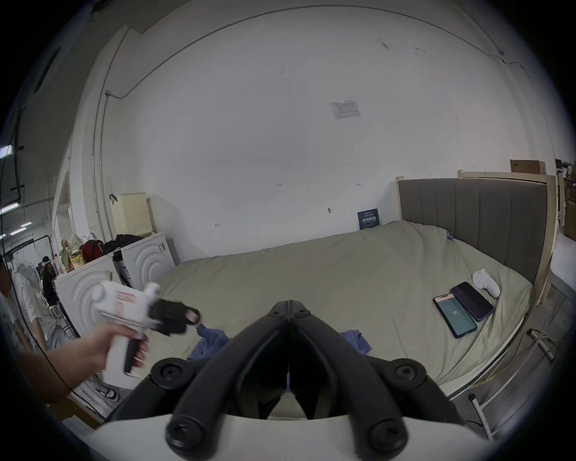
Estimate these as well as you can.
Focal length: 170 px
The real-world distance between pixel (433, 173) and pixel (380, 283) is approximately four feet.
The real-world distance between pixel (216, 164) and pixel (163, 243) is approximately three feet.
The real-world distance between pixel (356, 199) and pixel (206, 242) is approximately five feet.
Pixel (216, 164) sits four feet from the camera.
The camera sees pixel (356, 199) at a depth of four feet.
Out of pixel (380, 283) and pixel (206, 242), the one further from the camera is pixel (206, 242).
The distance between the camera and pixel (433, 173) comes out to four feet.
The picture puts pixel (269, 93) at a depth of four feet.
